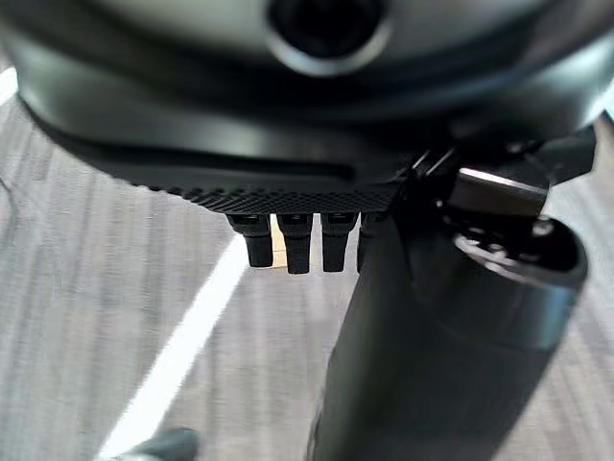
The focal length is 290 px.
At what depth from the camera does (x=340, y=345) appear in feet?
0.319

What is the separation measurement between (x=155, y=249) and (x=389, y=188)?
681 millimetres

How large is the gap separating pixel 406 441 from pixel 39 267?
2.634 feet

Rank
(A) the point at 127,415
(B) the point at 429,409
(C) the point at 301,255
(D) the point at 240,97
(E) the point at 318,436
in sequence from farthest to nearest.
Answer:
(A) the point at 127,415
(C) the point at 301,255
(E) the point at 318,436
(B) the point at 429,409
(D) the point at 240,97

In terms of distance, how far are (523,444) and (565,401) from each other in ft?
0.441

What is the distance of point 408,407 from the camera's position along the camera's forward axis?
0.249ft

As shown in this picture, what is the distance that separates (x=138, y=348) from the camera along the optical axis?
0.558m

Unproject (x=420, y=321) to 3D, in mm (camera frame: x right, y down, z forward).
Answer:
(22, 17, 64)

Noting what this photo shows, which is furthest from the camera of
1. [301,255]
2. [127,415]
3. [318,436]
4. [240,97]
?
[127,415]

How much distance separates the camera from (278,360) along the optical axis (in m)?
0.570

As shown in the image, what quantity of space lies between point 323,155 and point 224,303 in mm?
600

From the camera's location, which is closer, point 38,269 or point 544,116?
point 544,116

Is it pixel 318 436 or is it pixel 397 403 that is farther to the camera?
pixel 318 436

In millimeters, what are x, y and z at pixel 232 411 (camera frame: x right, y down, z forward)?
(-161, 309, 531)

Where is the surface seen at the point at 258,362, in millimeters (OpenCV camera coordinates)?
(-121, 235, 566)

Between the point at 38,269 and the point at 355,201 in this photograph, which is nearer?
the point at 355,201

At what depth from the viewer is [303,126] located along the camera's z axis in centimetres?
5.1

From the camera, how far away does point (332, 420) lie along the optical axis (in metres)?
0.104

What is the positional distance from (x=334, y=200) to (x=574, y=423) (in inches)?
31.81

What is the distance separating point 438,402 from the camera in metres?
0.069

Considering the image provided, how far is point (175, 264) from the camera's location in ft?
2.062

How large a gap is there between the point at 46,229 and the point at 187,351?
1.404ft

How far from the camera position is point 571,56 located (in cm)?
4.2
